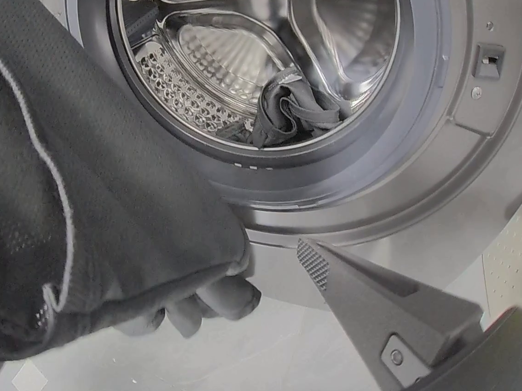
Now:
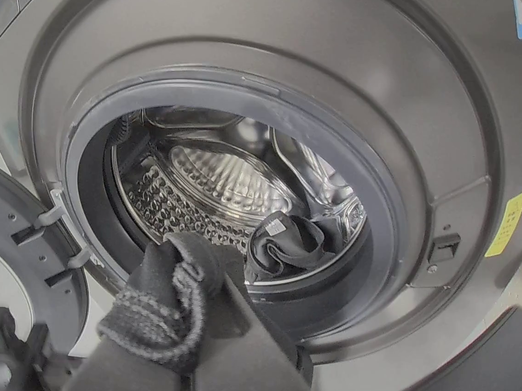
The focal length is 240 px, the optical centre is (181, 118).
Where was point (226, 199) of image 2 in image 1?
[236, 87]
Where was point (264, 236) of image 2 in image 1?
[277, 86]
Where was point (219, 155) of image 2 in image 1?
[232, 32]
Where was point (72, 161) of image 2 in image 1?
out of view
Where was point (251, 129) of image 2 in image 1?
[267, 2]
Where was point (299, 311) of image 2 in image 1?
[315, 171]
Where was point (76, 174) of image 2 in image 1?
out of view
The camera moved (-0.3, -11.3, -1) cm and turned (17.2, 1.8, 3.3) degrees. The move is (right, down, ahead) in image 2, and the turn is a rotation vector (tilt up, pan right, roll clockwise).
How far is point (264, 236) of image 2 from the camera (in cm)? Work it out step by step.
Same point in image 1: (277, 86)
Lens distortion: too large to triangulate
Estimated depth ≈ 27.8 cm
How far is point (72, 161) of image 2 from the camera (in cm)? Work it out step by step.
Same point in image 1: out of view, so can't triangulate
Estimated depth ≈ 22.5 cm
